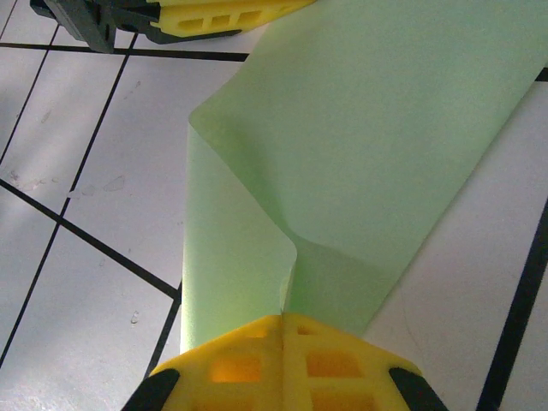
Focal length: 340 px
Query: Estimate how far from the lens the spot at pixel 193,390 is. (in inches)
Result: approx. 2.3 in
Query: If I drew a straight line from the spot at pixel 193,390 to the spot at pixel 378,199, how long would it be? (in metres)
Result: approx. 0.071 m
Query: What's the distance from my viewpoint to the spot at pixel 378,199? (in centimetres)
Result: approx. 10.1 cm
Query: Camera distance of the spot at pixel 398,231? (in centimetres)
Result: approx. 9.6 cm
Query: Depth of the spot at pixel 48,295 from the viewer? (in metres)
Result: approx. 0.172 m
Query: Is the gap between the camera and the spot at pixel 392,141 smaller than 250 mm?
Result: yes
